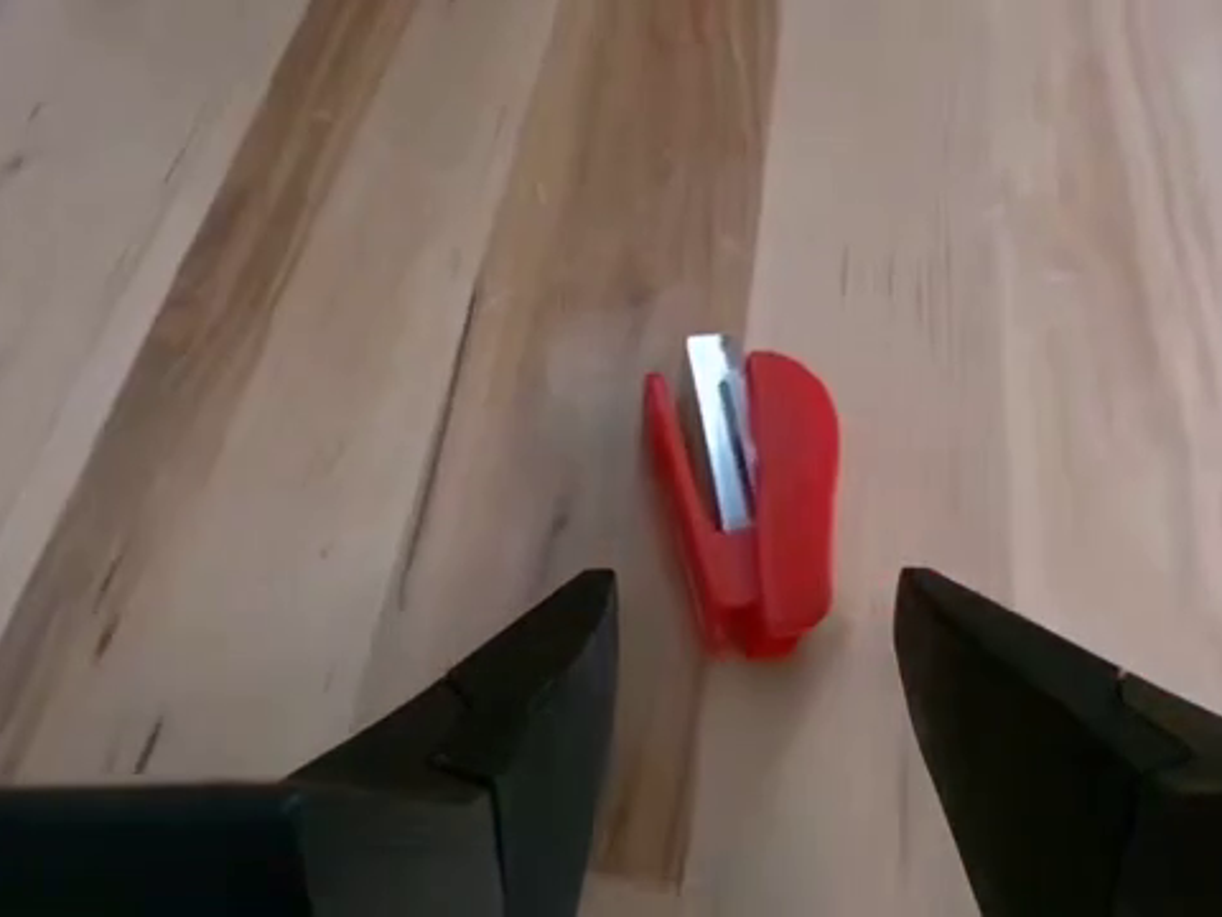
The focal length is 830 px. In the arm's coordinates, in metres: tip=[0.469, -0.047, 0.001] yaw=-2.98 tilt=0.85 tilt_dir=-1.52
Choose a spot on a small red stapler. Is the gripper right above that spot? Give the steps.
Small red stapler: pixel (744, 497)
Where the gripper would land: (769, 599)
Error right in the picture: about -0.004 m
Error up in the picture: about 0.010 m
Picture right, in the arm's axes = (cos(yaw), sin(yaw)) = (cos(-2.98), sin(-2.98)) = (-0.987, -0.161)
Picture up, in the arm's axes = (-sin(yaw), cos(yaw)) = (0.161, -0.987)
Move = error right * picture right + error up * picture up = -0.004 * (-0.987, -0.161) + 0.010 * (0.161, -0.987) = (0.006, -0.009) m
Target = tip + move = (0.469, -0.047) + (0.006, -0.009) = (0.475, -0.056) m
Distance to move = sqrt(0.006^2 + (-0.009)^2) = 0.011 m
Lined up (within 0.02 m)? 0.011 < 0.02, so yes
